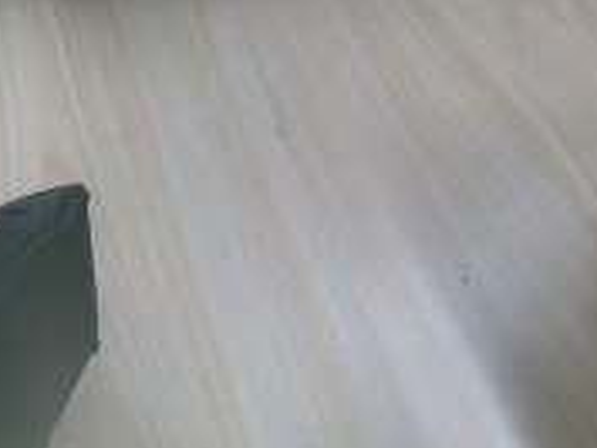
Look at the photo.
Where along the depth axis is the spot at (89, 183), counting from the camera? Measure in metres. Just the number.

0.249

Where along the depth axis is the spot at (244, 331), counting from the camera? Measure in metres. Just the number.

0.216

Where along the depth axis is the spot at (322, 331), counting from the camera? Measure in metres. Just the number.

0.213

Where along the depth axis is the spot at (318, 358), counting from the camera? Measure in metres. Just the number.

0.209

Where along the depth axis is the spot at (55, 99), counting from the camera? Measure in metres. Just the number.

0.270

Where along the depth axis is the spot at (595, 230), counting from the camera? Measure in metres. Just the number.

0.217

